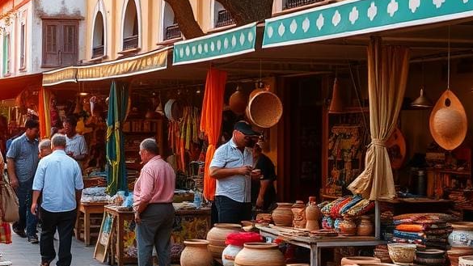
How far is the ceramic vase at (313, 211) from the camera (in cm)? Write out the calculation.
Opposite edges: (312, 196), (312, 231)
True size ~ 33.8 cm
Size in the image = 231 - 196 = 35 px
Focal length ~ 830 px
Distance from the camera = focal length * true size / size in the image = 830 * 33.8 / 35 = 801.5 cm
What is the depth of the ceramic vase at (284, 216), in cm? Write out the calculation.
Opposite edges: (282, 203), (282, 227)
True size ~ 25.1 cm
Size in the image = 227 - 203 = 24 px
Distance from the camera = focal length * true size / size in the image = 830 * 25.1 / 24 = 868.0 cm
